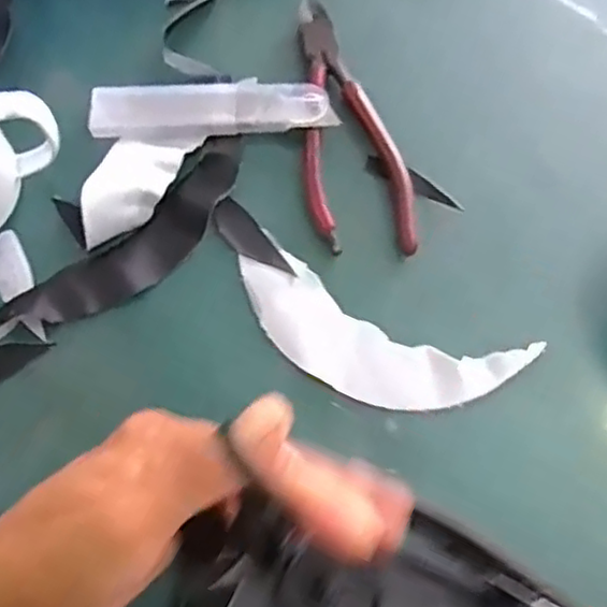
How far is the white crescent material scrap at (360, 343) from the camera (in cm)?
35.4
